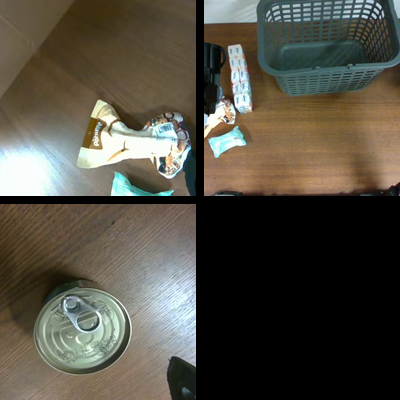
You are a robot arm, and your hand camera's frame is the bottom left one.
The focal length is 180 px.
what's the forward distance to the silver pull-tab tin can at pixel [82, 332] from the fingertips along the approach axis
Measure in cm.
approx. 4.5 cm
